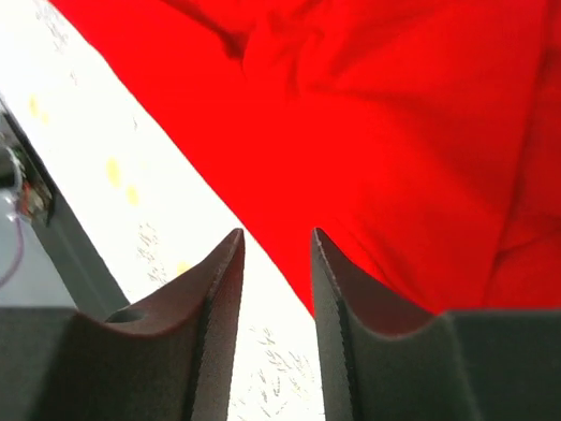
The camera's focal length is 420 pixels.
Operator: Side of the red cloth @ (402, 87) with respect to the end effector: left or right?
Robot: From what I can see, right.
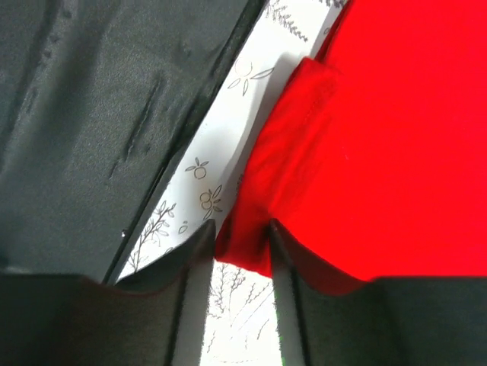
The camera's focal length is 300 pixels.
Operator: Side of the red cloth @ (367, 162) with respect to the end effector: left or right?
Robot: From what I can see, right.
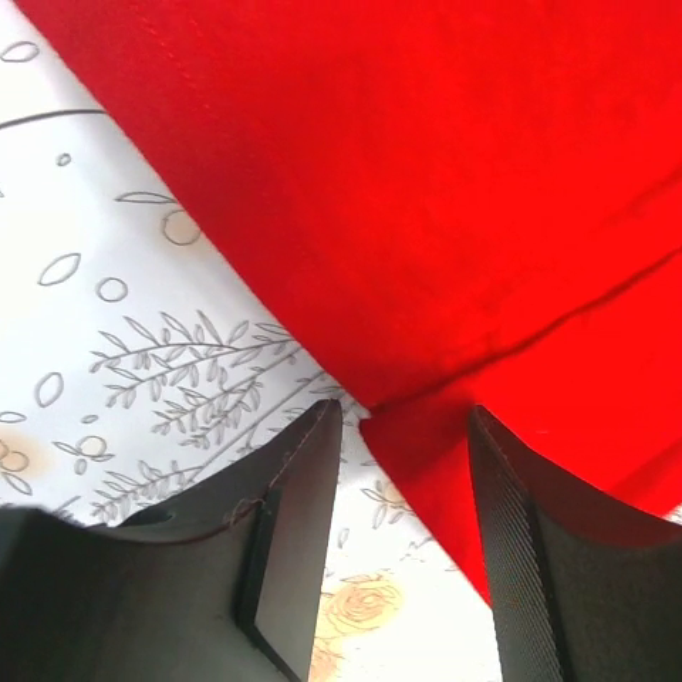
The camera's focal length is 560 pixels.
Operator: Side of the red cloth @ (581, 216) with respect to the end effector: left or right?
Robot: From what I can see, right.
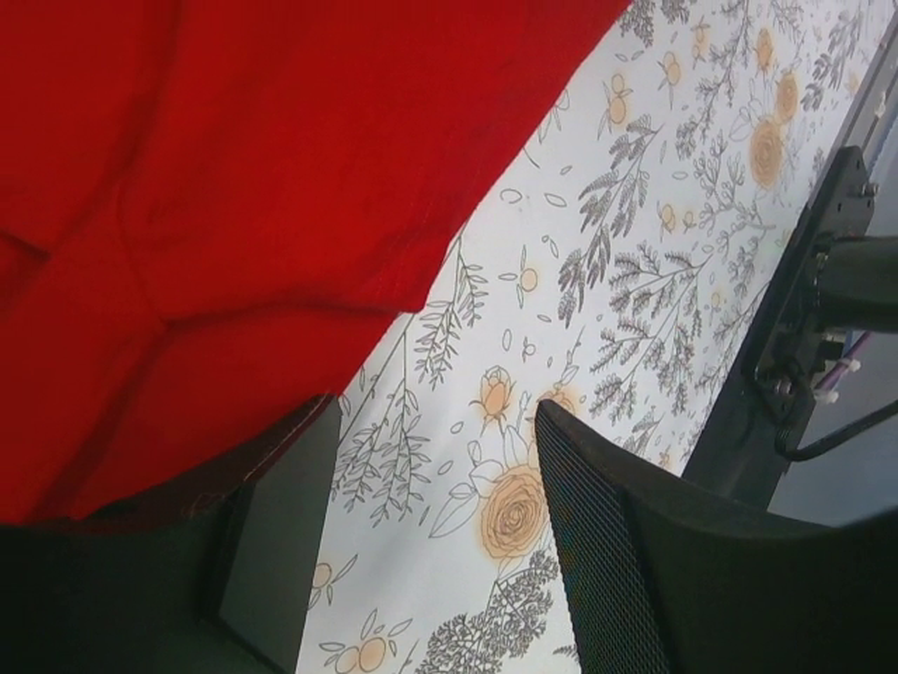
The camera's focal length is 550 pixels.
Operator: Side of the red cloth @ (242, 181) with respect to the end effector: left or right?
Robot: From what I can see, left.
